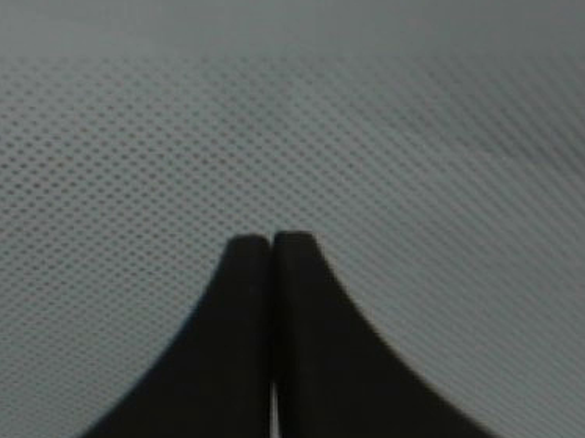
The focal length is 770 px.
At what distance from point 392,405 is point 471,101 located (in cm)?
20.4

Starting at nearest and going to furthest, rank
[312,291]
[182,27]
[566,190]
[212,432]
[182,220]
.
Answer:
[212,432] → [312,291] → [182,27] → [182,220] → [566,190]

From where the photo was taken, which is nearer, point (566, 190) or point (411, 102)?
point (411, 102)

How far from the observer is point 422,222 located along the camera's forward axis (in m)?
0.284

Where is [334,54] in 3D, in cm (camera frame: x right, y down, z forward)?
(1.4, -5.3, 24.8)

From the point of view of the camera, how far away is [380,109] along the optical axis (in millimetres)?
260

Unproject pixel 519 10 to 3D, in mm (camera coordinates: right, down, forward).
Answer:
(75, -68, 252)

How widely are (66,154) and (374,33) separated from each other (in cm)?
10.6

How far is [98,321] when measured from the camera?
0.880 ft

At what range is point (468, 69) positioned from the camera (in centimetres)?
25.9

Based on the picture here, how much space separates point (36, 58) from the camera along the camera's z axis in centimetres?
23.0

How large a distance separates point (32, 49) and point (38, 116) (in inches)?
0.82

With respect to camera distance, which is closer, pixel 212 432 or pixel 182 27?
pixel 212 432

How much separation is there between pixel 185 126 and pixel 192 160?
0.47 inches

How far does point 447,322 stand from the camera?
304mm

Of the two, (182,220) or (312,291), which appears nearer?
(312,291)

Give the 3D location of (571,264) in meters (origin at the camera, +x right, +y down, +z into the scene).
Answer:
(0.106, 0.017, 0.301)

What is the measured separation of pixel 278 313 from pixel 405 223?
0.189 m

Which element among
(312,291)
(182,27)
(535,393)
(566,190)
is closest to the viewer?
(312,291)

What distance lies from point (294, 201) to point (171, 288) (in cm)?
5.2

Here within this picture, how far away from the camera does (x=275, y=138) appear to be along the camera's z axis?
0.836 ft

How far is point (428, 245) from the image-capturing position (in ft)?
0.946

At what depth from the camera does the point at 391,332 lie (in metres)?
0.303
